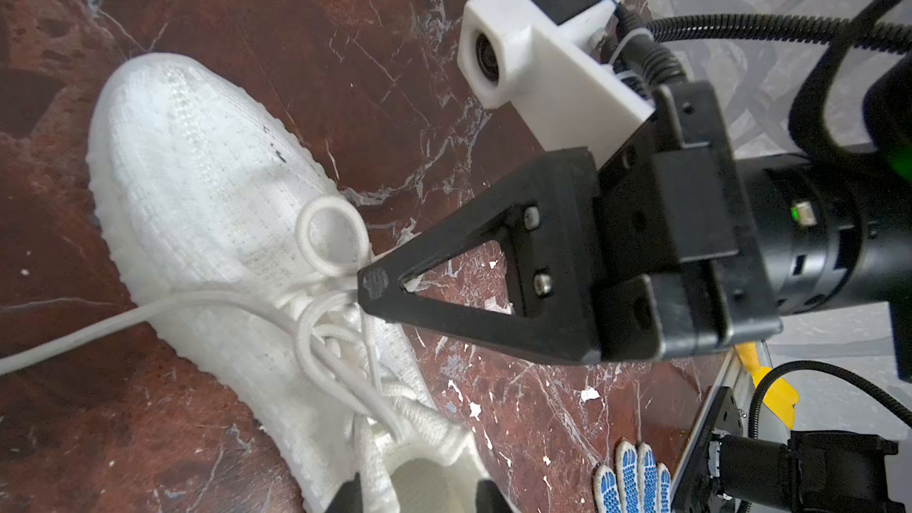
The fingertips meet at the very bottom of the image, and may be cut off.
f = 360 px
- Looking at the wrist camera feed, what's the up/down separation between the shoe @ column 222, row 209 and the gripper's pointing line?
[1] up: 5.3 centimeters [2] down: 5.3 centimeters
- [1]
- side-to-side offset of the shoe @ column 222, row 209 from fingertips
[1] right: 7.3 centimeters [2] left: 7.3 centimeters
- [2]
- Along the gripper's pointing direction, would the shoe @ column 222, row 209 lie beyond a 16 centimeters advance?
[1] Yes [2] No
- [2]
